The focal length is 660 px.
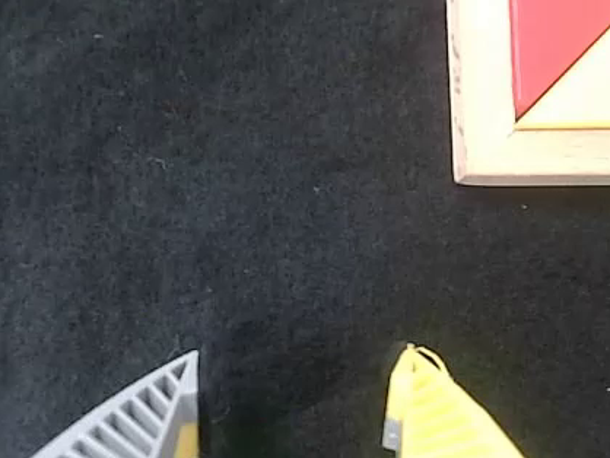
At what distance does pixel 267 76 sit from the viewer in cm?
14.6

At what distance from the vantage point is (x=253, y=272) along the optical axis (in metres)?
0.14

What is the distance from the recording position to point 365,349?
5.50 inches

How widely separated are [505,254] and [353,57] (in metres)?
0.05

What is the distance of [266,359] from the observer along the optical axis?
13.7 centimetres

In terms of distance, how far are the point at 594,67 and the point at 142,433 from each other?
121 millimetres

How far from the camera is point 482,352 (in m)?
0.14

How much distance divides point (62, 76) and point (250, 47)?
4.1cm

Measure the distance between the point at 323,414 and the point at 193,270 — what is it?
0.04 metres

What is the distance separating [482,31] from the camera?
0.492 ft

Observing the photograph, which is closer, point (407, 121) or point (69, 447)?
point (69, 447)

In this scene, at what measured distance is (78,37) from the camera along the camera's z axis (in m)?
0.14

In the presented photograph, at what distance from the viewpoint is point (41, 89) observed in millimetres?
140

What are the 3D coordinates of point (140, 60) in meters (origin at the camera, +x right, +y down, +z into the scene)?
(-0.036, -0.036, 0.143)

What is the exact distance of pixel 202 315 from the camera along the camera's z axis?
0.448ft

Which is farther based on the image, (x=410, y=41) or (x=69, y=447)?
(x=410, y=41)

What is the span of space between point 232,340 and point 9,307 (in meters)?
0.05

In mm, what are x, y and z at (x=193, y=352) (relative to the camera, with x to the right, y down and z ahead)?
(-22, 24, 128)

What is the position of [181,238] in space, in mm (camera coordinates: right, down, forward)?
(-26, 2, 138)

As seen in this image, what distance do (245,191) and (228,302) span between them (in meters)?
0.02
